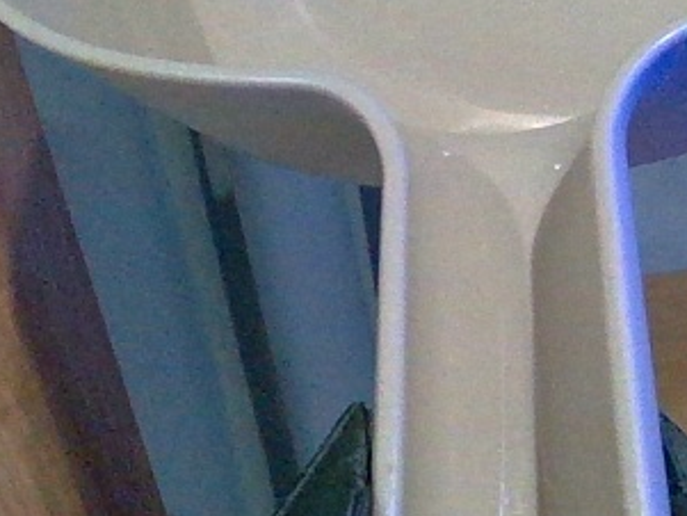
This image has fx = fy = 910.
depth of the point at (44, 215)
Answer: 0.339 m.
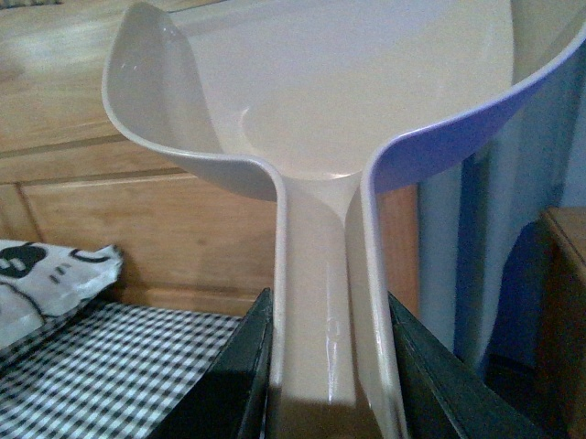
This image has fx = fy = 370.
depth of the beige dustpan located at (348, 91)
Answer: 0.202 m.
